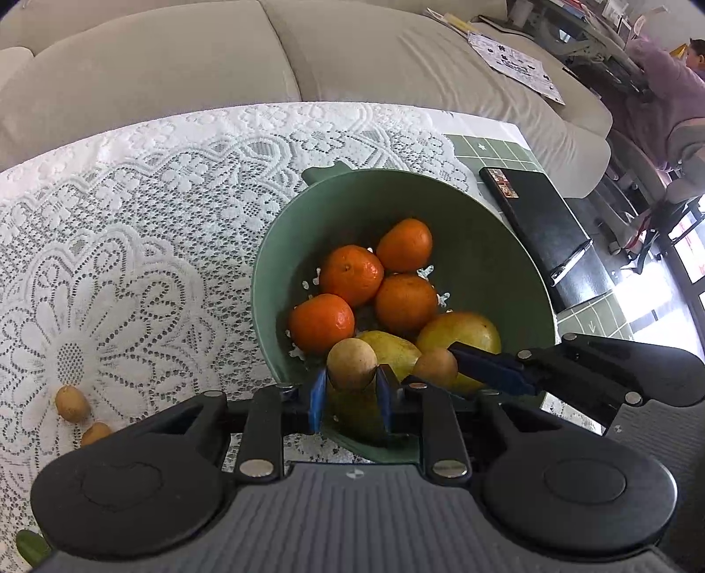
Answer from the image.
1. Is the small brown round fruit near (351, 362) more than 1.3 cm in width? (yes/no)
yes
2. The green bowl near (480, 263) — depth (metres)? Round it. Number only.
0.25
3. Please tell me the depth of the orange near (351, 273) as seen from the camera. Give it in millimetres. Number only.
225
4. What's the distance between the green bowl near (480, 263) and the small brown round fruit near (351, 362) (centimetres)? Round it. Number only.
16
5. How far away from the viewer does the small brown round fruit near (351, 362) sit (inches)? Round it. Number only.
6
